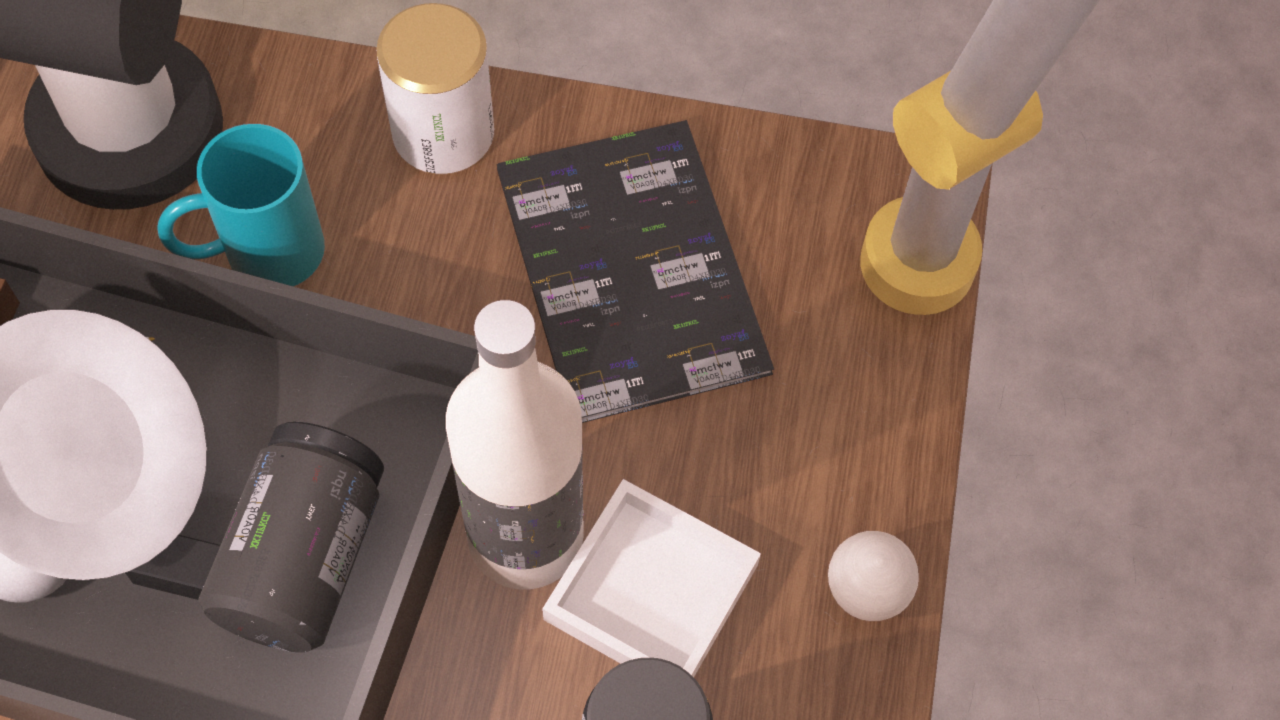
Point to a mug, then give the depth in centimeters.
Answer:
(253,182), 121.4 centimeters

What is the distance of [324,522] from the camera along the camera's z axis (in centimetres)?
107.0

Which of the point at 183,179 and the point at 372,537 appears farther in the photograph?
the point at 183,179

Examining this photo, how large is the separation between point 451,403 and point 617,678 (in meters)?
0.179

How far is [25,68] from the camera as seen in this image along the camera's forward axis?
4.261ft

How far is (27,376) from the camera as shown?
1066mm

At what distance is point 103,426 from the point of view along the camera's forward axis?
1090mm

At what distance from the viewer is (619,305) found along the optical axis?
1.214 meters

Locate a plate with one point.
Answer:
(92, 446)

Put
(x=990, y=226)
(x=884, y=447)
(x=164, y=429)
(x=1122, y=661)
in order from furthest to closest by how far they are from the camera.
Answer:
(x=990, y=226), (x=1122, y=661), (x=884, y=447), (x=164, y=429)

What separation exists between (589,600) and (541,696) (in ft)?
0.225

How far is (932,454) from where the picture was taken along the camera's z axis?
46.54 inches

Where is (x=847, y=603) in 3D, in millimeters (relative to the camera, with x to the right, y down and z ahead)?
(130, 152, 1099)

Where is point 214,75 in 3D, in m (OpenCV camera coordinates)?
(-0.314, -0.210, 1.300)

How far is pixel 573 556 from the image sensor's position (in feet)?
3.703

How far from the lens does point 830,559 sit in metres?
1.148

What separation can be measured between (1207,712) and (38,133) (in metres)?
1.280

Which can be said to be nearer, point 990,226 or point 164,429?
point 164,429

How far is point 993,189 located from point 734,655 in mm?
1107
